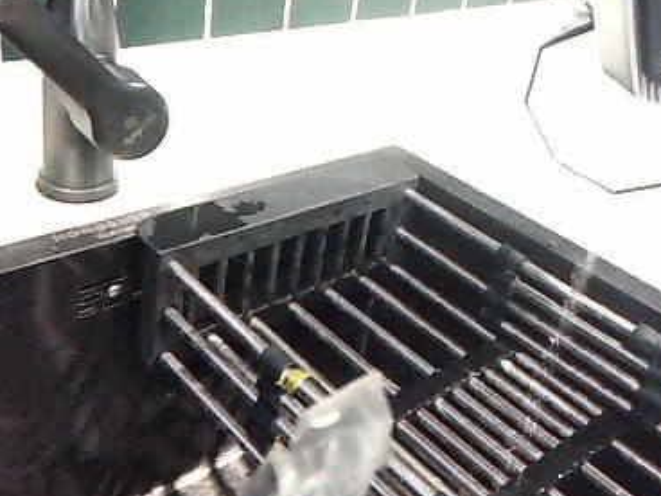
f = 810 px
the depth at the spot at pixel (555, 342) (centimeters)? Reply in plain English.
Answer: Judging by eye, the spot at pixel (555, 342) is 50.4 cm from the camera.
What depth would a depth sensor at the camera report for the spot at pixel (640, 218) (centimeters)? Reply in plain English.
Answer: Seen from the camera, the spot at pixel (640, 218) lies at a depth of 57.7 cm.
Give me the range from the camera to the spot at pixel (519, 211). Give it in centimeters. Reply in plain English.
Answer: The camera's distance to the spot at pixel (519, 211) comes out to 56.3 cm.
Need to know how much deeper the spot at pixel (392, 363) is than the spot at pixel (148, 245). Give it in centimeters. Reply in plain English.
Answer: The extra depth of the spot at pixel (392, 363) over the spot at pixel (148, 245) is 6.9 cm.
